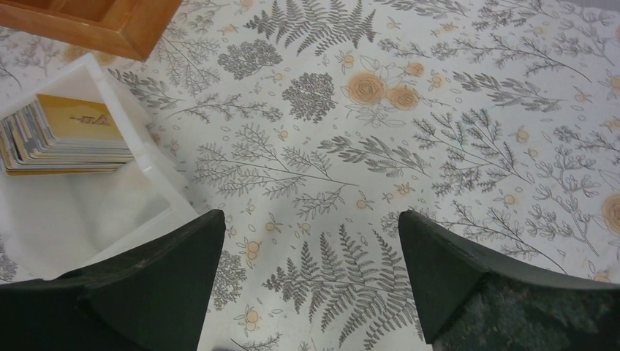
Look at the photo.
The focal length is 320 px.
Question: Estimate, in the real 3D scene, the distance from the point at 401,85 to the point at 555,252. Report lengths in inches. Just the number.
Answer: 8.2

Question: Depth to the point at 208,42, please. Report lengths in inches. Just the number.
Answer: 14.8

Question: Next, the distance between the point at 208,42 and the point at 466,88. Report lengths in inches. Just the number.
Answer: 11.7

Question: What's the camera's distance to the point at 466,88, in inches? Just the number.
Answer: 12.8

